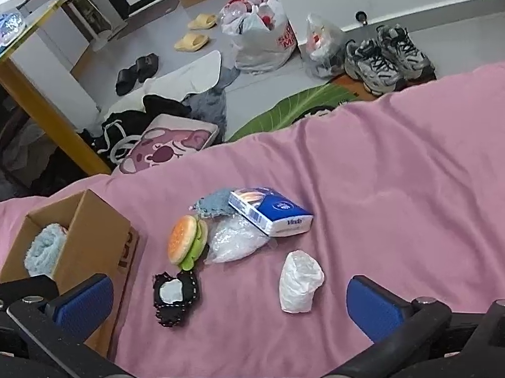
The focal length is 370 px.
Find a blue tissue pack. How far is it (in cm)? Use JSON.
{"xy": [280, 217], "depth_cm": 32.7}
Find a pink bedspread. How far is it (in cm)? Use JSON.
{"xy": [468, 190], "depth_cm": 27.8}
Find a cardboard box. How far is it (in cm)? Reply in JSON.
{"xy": [100, 240], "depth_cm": 39.2}
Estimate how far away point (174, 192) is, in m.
0.48
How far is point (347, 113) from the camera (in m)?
0.42
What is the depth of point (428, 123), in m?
0.34
